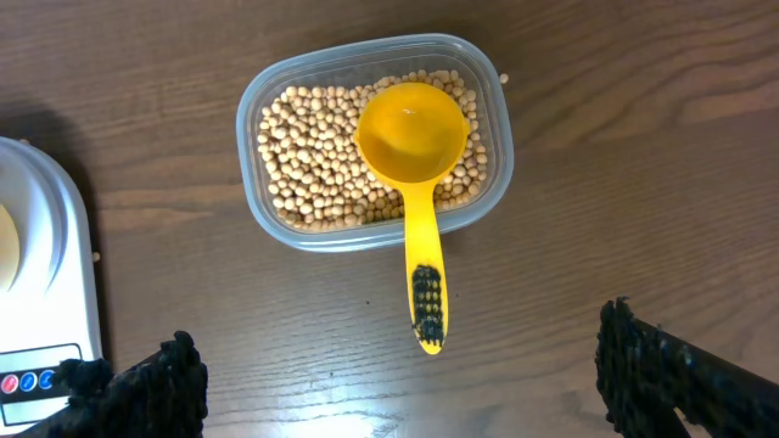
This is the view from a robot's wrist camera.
Operator: Is my end effector aligned on the yellow scoop @ x=412, y=128 inside 48 millimetres?
[a] No
[b] Yes
Robot: [b] Yes
